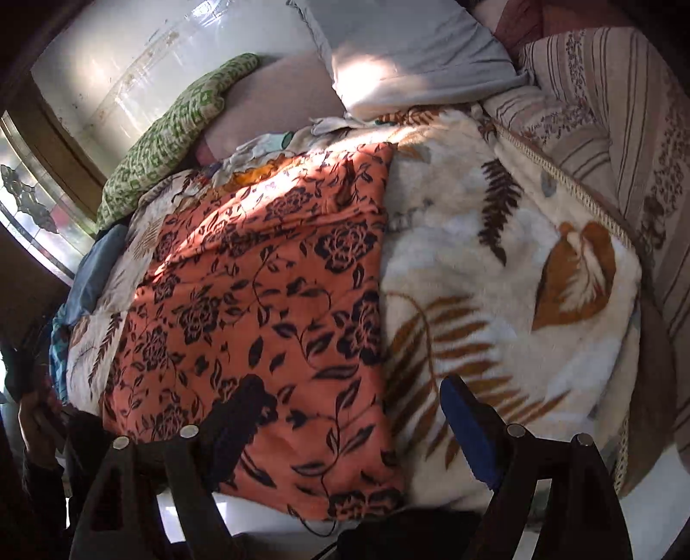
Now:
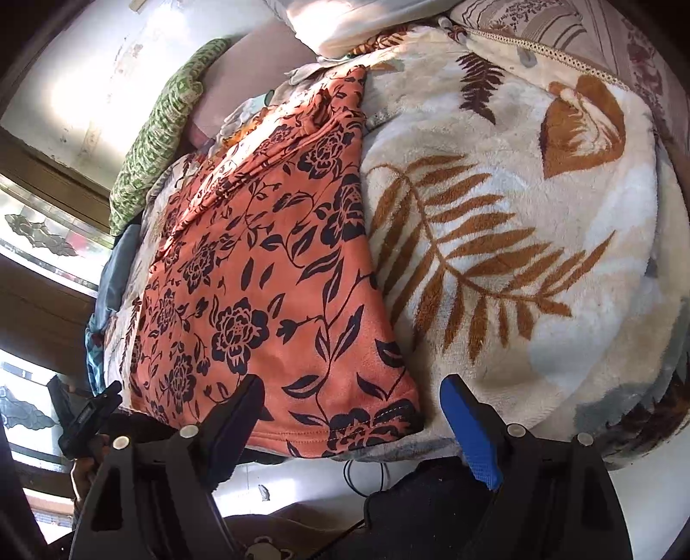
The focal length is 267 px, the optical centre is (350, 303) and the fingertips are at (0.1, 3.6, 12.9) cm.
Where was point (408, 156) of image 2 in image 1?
[428, 294]
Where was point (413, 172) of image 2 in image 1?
[429, 310]
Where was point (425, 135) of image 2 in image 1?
[445, 272]
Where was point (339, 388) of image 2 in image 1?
[344, 475]
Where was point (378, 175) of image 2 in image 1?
[399, 304]
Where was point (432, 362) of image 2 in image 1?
[416, 463]
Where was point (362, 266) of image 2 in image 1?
[377, 393]
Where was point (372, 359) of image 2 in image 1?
[375, 461]
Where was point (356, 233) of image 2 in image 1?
[374, 360]
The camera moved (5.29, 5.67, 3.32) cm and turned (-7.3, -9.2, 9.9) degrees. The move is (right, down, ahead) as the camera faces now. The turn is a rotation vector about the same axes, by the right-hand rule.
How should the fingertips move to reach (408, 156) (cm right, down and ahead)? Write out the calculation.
Same point in image 1: (428, 294)
Lens distortion: too large to triangulate
Depth by eye ≈ 16.9 cm
Right of the camera ≈ 4.2 cm
Down from the camera ≈ -10.7 cm
From the fingertips = (right, down, depth) - fingertips = (4.2, -10.7, 16.9) - (0.1, 3.6, 12.9) = (4.1, -14.3, 4.0) cm
Between the fingers? no
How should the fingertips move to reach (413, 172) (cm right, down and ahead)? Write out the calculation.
Same point in image 1: (429, 310)
Lens distortion: too large to triangulate
Depth by eye ≈ 16.6 cm
Right of the camera ≈ 4.4 cm
Down from the camera ≈ -9.2 cm
From the fingertips = (right, down, depth) - fingertips = (4.4, -9.2, 16.6) - (0.1, 3.6, 12.9) = (4.3, -12.8, 3.7) cm
Between the fingers? no
